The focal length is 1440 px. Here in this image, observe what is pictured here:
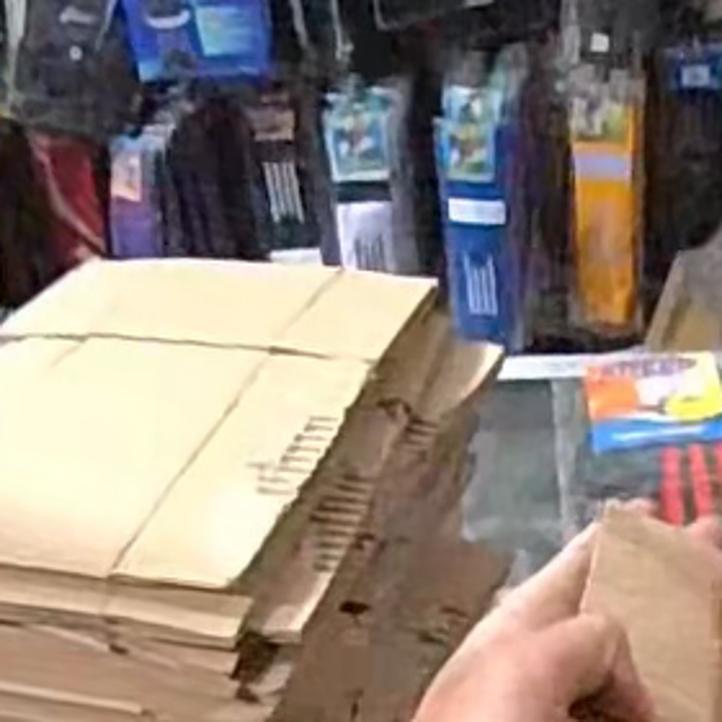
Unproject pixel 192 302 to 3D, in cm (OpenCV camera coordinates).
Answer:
(-6.6, -2.3, 57.2)

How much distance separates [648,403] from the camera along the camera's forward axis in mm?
679

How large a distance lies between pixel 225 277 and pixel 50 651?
0.198 metres

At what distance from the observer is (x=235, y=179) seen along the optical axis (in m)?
2.015

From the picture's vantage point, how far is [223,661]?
0.424 metres

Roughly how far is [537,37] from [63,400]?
150.5cm

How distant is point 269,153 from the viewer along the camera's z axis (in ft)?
6.592

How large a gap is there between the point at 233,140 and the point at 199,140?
0.045 metres

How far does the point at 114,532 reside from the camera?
0.447 m

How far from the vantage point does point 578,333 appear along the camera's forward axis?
205.4 cm

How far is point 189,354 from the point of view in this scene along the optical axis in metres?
0.533

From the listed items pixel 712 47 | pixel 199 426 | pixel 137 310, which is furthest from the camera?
pixel 712 47

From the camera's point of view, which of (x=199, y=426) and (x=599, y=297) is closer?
(x=199, y=426)

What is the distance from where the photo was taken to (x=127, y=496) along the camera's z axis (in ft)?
1.511

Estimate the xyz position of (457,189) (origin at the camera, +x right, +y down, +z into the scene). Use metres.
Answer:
(0.127, -0.223, 1.891)

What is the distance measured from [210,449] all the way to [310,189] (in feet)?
5.154

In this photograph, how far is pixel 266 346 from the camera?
534 millimetres

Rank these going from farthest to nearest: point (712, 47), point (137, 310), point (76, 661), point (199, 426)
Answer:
point (712, 47) > point (137, 310) > point (199, 426) > point (76, 661)

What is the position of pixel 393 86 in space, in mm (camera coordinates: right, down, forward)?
(44, -368, 1957)

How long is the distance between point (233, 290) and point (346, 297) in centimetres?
5.0

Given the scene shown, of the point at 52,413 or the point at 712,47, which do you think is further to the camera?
the point at 712,47

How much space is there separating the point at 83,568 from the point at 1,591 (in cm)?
3.3
